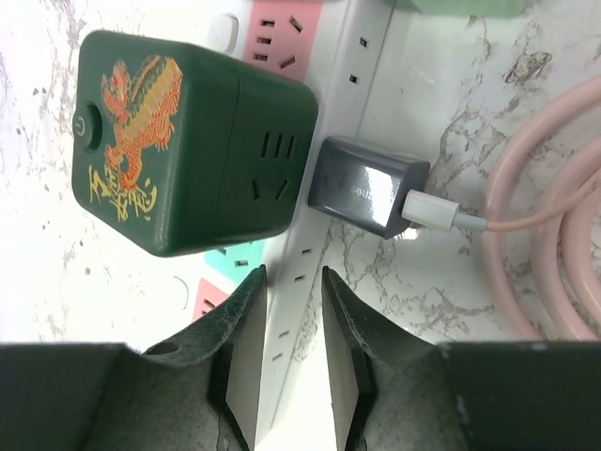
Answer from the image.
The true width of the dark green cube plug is 7.3 cm.
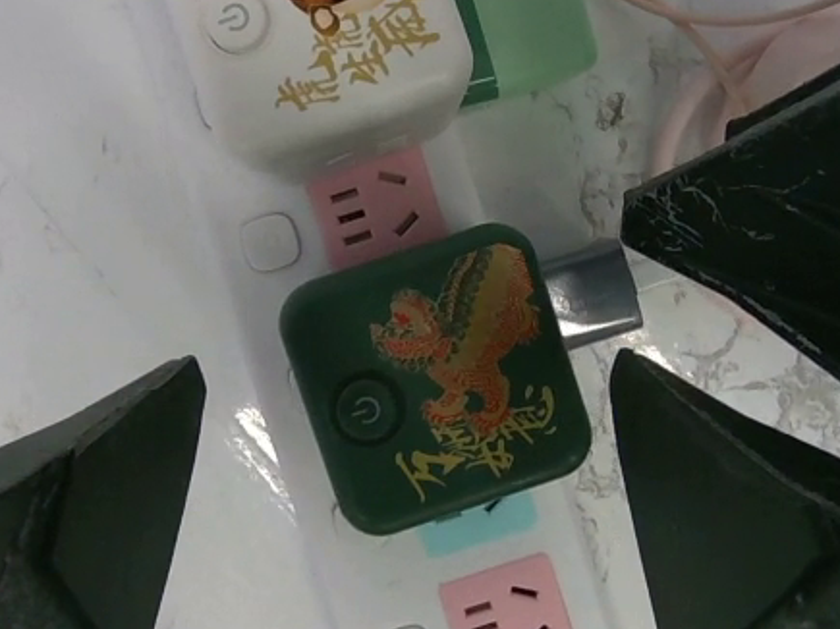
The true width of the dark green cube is 5.4 cm.
